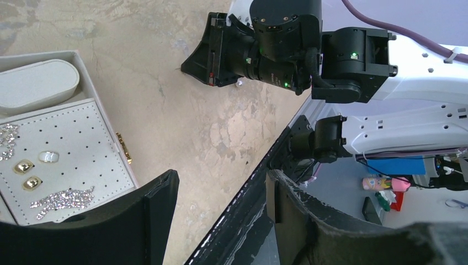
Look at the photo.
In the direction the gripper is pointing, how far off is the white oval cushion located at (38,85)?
9.8 cm.

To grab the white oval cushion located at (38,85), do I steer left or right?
Left.

